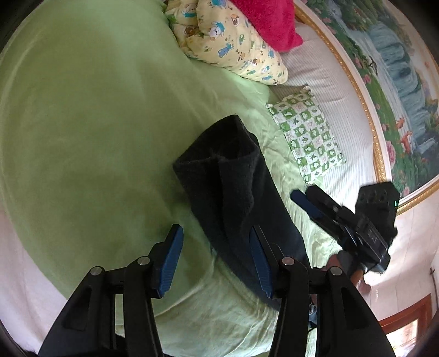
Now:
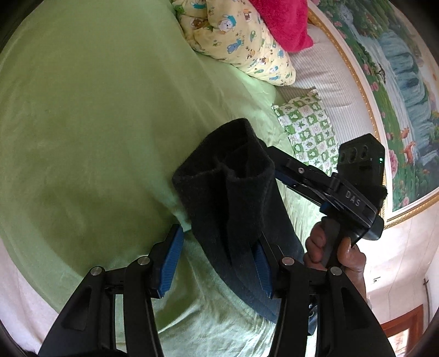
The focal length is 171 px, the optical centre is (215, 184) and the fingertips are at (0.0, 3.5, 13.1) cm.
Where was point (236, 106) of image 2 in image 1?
[229, 106]
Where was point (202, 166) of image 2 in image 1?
[199, 156]
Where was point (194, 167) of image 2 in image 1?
[192, 157]
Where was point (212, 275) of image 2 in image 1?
[212, 255]
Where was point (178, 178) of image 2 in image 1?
[178, 164]
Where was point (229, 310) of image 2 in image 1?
[231, 291]
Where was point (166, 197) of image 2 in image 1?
[168, 183]
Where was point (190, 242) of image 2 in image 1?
[191, 219]
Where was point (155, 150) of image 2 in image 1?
[158, 143]
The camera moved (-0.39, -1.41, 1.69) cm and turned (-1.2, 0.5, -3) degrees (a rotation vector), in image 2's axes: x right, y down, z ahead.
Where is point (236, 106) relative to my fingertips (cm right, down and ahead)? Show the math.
Match in image 1: (229, 106)
Lens distortion: small
With the camera's turn undone = (229, 106) rotated by (1.2, -0.5, 3) degrees = (232, 103)
Shift in x = 232 − 236 = -4 px, too small to triangulate
Estimated depth ≈ 26.0 cm
Right of the camera ≈ 3.4 cm
Down from the camera ≈ -13.1 cm
From the fingertips = (right, down, depth) − fingertips = (3.4, -13.1, 26.0) − (0.0, 3.5, 13.1) = (3.4, -16.6, 12.9) cm
Would closing now pinch that exact spot? no
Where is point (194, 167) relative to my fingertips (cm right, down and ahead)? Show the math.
Match in image 1: (192, 157)
Lens distortion: small
With the camera's turn undone = (192, 157) rotated by (1.2, -0.5, 3) degrees = (192, 152)
Shift in y = 152 − 167 = -15 px
Pixels from centre = 152 − 184 = -32 px
Depth = (focal length × move down − pixels from centre × move ahead) ÷ shift = (171 × (-1.41) − (-32) × 1.69) ÷ (-15) = (-241.11 − (-54.08)) ÷ (-15) = -187.03 ÷ (-15) = 12.5 cm
Right of the camera = (x − centre x) × depth ÷ focal length = (194 − 215) × 12.5 ÷ 171 = -1.5 cm
Down from the camera = (y − centre y) × depth ÷ focal length = (167 − 184) × 12.5 ÷ 171 = -1.2 cm
From the fingertips = (right, down, depth) − fingertips = (-1.5, -1.2, 12.5) − (0.0, 3.5, 13.1) = (-1.5, -4.7, -0.6) cm
Would closing now pinch that exact spot? no
